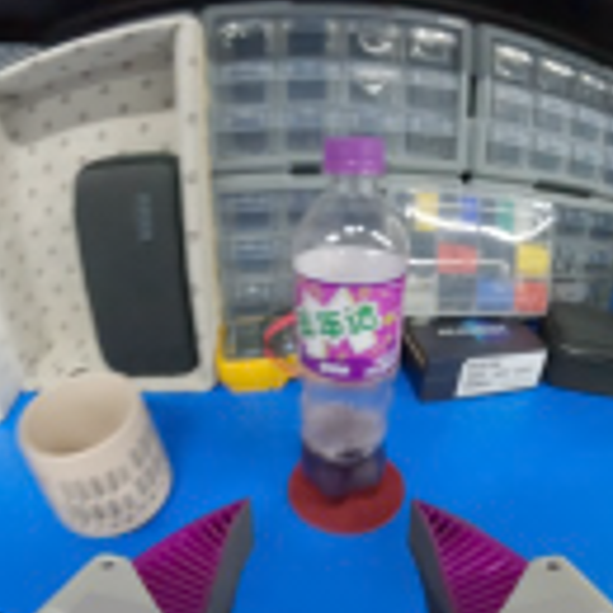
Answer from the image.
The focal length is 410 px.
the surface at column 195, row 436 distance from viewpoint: 0.34 m
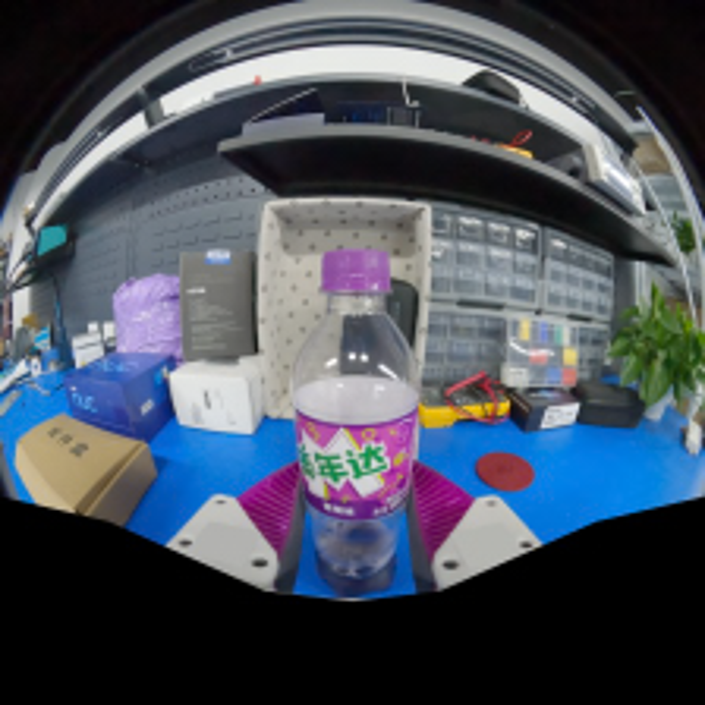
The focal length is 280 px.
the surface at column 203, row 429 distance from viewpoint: 0.38 m
